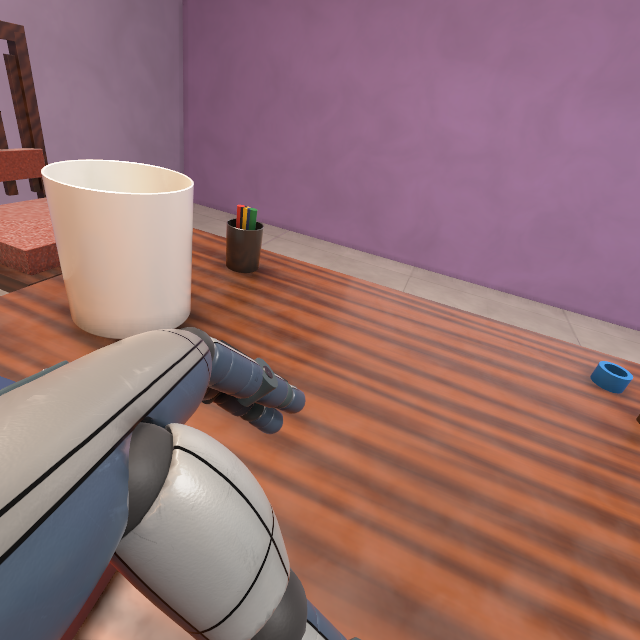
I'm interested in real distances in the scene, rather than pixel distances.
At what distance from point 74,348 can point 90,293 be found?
0.259 feet

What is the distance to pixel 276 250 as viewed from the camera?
10.026ft

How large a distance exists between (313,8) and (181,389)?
3.48 m

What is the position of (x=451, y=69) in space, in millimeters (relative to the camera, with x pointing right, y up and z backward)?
(902, 1719, -2616)

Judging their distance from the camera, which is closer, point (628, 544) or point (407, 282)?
point (628, 544)

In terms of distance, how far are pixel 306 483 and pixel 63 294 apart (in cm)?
50.8

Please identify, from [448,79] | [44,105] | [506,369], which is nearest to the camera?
[506,369]

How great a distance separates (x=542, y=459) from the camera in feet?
1.59

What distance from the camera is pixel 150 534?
69mm

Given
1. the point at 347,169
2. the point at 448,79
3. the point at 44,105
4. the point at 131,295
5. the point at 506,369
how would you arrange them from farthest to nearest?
the point at 347,169, the point at 448,79, the point at 44,105, the point at 506,369, the point at 131,295

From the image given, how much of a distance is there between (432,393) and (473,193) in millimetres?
2749

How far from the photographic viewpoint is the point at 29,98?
135.3 centimetres

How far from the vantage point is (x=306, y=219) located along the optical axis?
344.3cm

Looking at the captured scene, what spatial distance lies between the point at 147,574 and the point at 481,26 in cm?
326.9

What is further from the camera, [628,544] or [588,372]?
[588,372]

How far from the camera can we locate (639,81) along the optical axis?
2322 mm

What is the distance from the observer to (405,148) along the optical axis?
2921mm

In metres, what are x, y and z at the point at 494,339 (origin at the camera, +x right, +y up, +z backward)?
(0.340, -0.038, -0.743)

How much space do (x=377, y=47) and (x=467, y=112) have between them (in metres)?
0.79

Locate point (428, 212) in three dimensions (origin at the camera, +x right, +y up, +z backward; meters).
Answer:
(0.870, 0.862, -3.059)

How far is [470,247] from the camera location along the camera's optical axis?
3062 mm

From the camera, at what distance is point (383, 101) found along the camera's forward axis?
2.84m

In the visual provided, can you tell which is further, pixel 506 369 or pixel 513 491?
pixel 506 369
